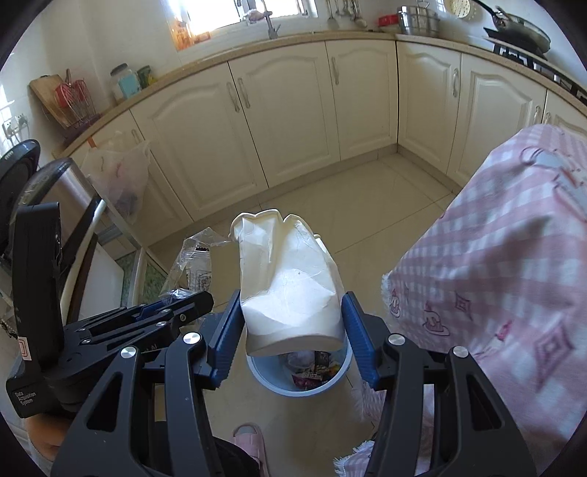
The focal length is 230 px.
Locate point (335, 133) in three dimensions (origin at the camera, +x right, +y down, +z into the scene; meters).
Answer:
(0.215, -0.533, 1.057)

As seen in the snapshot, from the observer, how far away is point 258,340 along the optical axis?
99 millimetres

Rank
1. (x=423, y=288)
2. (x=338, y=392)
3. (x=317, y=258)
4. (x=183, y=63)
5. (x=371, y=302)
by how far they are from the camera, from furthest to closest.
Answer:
(x=183, y=63)
(x=371, y=302)
(x=338, y=392)
(x=423, y=288)
(x=317, y=258)

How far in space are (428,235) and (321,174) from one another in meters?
1.03

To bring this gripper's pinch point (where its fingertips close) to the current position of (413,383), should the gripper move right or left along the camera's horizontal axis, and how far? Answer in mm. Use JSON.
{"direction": "right", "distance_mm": 35}

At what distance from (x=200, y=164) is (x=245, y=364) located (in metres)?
0.84

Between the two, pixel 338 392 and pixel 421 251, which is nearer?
pixel 421 251

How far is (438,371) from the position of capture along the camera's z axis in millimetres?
58

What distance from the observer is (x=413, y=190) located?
1.06 m

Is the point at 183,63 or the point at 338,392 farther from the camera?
the point at 183,63

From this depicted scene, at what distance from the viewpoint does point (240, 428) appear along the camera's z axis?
1.744ft

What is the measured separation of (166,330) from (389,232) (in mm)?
970

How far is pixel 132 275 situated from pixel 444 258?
773 mm

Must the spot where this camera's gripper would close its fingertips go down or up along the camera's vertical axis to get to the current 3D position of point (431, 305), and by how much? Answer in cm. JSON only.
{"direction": "down", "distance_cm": 4.2}

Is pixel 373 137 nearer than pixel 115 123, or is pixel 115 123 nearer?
pixel 115 123

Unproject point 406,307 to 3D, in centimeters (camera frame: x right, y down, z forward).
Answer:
(17.8, 10.8, 31.3)

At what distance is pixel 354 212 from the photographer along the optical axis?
3.411 feet

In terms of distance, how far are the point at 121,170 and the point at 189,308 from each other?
82.8cm

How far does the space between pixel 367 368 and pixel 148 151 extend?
0.97 m

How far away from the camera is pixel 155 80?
89.8 cm

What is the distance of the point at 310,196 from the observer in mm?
1170

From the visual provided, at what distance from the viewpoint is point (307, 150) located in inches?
42.44

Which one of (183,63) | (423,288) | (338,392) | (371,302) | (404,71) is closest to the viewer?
(423,288)

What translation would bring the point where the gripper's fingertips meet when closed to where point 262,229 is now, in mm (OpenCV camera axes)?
(-19, -42, 9)

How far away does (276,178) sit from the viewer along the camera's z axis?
112.7cm

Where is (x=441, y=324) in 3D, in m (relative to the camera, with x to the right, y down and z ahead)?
(0.172, 0.100, 0.209)

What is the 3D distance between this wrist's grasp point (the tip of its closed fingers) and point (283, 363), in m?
0.59
